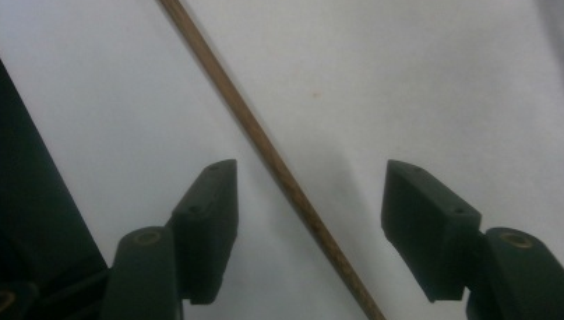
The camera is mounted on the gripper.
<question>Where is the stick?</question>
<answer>The stick is lying on a white surface, between the gripper's fingers.</answer>
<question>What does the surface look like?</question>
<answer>Plain, whitish and mostly smooth</answer>
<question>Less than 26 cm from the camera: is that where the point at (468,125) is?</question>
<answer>Yes.</answer>
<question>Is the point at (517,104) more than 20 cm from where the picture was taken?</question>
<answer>No.</answer>
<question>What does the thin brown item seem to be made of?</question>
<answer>Wood</answer>
